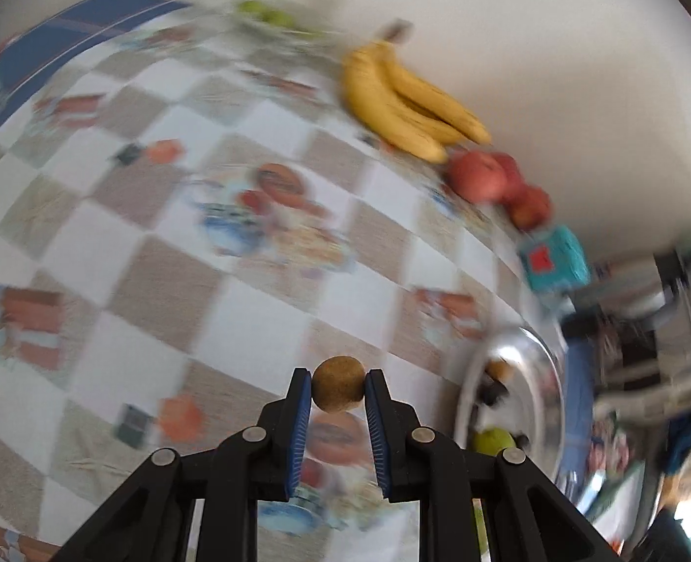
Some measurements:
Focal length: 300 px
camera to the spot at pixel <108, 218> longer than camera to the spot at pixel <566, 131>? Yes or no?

no

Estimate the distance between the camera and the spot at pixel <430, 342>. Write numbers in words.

twenty-six centimetres

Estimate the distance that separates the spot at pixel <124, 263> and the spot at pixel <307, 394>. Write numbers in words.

fifteen centimetres

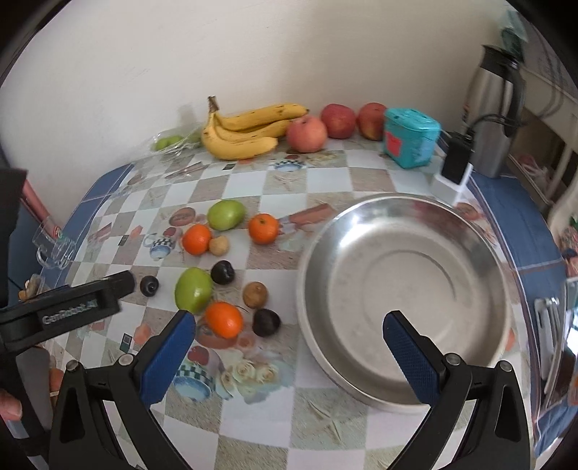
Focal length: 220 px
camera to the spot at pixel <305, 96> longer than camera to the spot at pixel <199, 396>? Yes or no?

yes

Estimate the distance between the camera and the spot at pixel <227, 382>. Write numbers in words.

eighteen centimetres

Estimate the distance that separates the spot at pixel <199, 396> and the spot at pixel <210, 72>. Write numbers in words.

fifty-nine centimetres

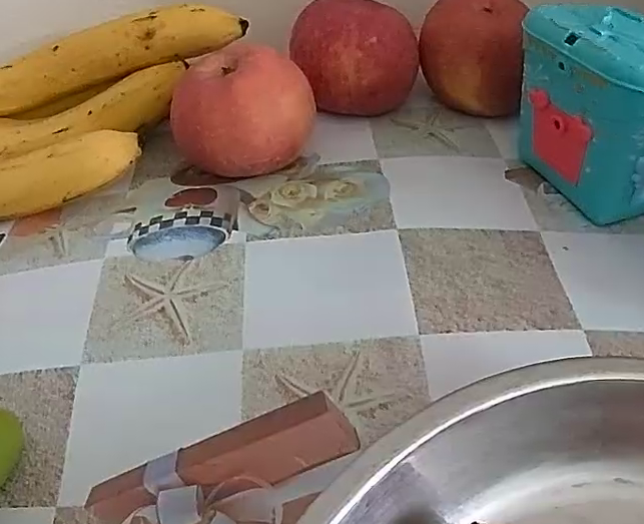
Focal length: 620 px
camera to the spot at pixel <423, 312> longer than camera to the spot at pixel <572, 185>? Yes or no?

no

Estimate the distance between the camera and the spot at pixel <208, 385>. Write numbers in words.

twenty-two centimetres

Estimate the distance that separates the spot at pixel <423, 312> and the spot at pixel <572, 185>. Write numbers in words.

eleven centimetres

